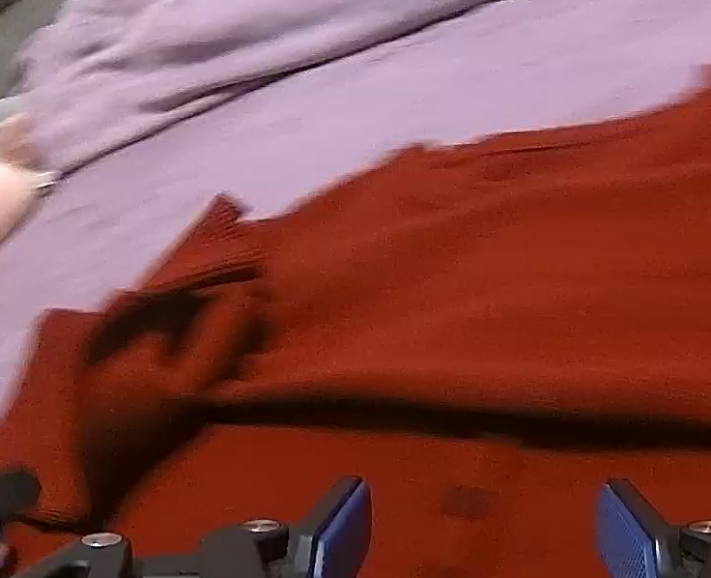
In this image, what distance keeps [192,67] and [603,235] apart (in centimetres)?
69.0

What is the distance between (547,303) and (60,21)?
3.771 feet

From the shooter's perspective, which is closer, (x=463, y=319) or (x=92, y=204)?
(x=463, y=319)

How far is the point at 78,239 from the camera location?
77.0cm

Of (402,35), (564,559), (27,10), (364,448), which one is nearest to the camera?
(564,559)

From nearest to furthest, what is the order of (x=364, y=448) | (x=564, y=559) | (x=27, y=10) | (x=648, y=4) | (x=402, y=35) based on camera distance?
(x=564, y=559) → (x=364, y=448) → (x=648, y=4) → (x=402, y=35) → (x=27, y=10)

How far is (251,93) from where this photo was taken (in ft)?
2.686

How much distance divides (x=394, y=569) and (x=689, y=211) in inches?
7.34

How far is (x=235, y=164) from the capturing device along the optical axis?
671 mm

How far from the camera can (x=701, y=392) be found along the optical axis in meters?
0.204

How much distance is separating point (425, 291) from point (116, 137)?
0.722m

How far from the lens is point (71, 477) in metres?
0.290

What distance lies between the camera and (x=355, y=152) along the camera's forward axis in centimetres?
55.2

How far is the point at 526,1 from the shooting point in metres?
0.639

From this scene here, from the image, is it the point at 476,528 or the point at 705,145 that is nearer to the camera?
the point at 476,528

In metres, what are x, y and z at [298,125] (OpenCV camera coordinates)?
(-0.055, -0.151, 0.663)

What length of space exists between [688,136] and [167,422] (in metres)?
0.281

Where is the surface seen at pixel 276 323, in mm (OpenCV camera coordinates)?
(-39, 16, 354)

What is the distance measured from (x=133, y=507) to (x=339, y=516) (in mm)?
219

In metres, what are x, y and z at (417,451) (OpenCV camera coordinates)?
(0.021, 0.058, 0.253)

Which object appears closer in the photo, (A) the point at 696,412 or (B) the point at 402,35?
(A) the point at 696,412

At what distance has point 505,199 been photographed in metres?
0.341

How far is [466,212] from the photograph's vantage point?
346mm
